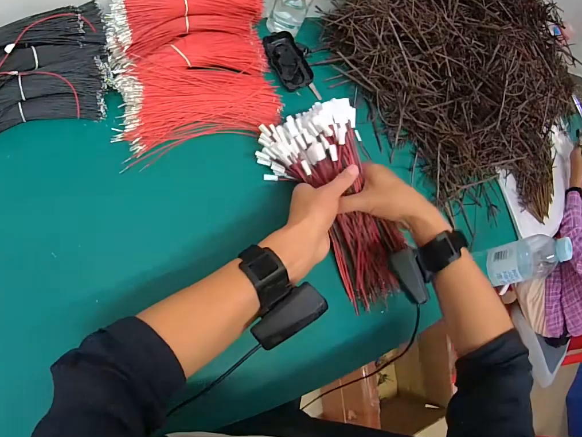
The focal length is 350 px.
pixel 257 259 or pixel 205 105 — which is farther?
pixel 205 105

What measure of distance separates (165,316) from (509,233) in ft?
2.312

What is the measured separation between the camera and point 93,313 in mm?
360

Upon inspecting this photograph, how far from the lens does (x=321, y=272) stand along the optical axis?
0.502m

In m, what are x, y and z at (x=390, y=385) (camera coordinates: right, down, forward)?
(0.448, 0.672, 1.313)

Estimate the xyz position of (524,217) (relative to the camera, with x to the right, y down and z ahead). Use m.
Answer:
(0.579, -0.001, 0.720)

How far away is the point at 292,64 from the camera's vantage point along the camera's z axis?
0.545 metres

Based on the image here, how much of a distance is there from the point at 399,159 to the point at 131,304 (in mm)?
476

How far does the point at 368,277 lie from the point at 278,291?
0.182m

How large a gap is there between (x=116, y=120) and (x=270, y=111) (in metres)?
0.222

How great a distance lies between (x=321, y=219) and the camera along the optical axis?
37.0 centimetres

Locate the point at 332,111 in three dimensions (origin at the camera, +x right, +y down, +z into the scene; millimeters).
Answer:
(55, -130, 422)

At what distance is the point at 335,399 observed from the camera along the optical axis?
3.599 feet

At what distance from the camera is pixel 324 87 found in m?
0.588

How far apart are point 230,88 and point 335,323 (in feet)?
1.198

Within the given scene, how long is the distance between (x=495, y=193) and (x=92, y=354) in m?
0.771

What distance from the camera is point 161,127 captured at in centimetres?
43.9

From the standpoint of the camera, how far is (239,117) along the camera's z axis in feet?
1.586

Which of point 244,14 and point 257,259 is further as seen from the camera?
point 244,14

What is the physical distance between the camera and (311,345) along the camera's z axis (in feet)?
1.451
